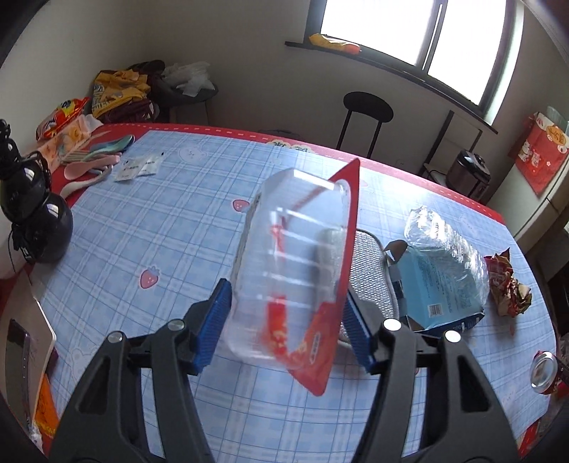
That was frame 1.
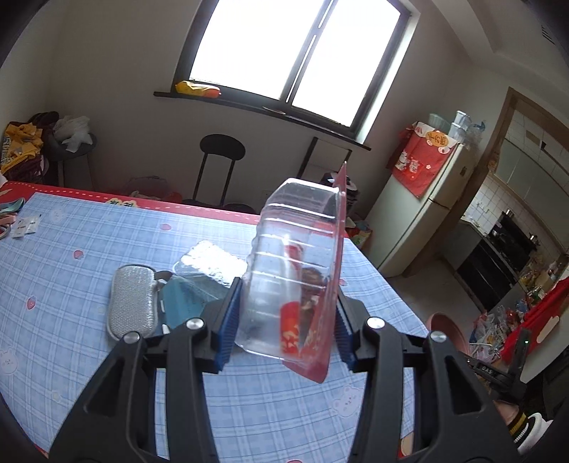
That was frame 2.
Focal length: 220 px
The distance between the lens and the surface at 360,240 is 70.0 in.
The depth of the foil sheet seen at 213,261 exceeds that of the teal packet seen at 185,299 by 2.4 in.
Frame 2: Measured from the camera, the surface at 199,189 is 52.7 in away.
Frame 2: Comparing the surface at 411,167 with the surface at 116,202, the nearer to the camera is the surface at 116,202.
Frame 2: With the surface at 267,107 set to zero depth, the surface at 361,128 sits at 13.7 in.
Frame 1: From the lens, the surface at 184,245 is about 10.0 in away.
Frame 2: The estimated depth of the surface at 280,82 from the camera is 48.0 in.
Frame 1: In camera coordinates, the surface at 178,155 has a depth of 14.8 in.
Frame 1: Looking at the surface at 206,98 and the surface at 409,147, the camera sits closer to the surface at 206,98.
